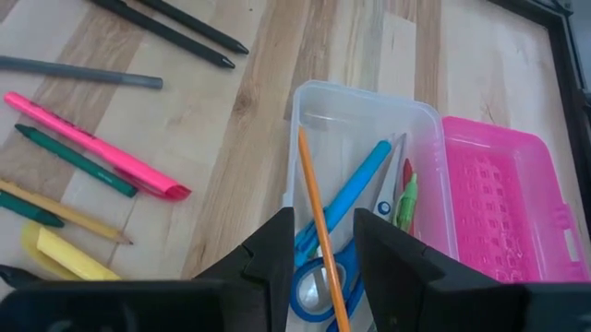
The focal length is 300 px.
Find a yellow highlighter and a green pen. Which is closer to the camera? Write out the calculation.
Yellow highlighter: pixel (58, 256), depth: about 17.7 cm
Green pen: pixel (43, 141), depth: about 19.7 cm
Comparison: 17.7 < 19.7
Answer: yellow highlighter
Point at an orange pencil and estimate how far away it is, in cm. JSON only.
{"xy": [302, 141], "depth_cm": 23.5}
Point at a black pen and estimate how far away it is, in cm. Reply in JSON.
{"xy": [191, 44], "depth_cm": 25.4}
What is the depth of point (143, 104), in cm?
23.1
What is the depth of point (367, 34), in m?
0.327
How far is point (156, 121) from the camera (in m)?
0.229
